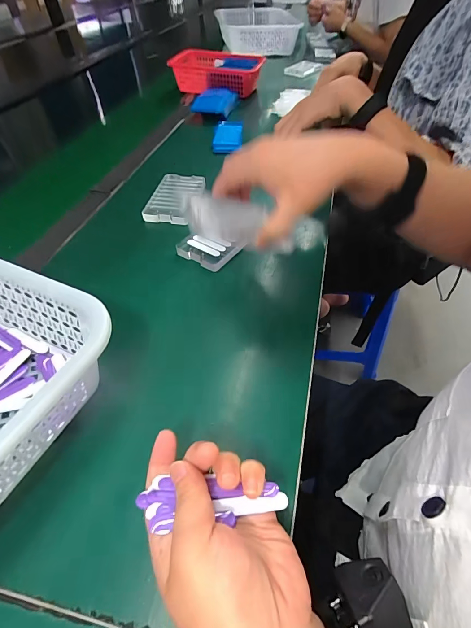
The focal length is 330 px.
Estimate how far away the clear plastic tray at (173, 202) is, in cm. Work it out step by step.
Edges: (143, 220), (204, 177)
Actual size ≈ 11.6 cm
Size in pixels = √((204 - 143)² + (220 - 177)²) = 75 px
Distance from the camera = focal length · actual size / size in pixels = 330 · 11.6 / 75 = 51.0 cm
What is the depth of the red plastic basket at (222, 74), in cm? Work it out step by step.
Edges: (167, 65), (260, 73)
Actual size ≈ 24.5 cm
Size in pixels = √((260 - 167)² + (73 - 65)²) = 93 px
Distance from the camera = focal length · actual size / size in pixels = 330 · 24.5 / 93 = 86.9 cm
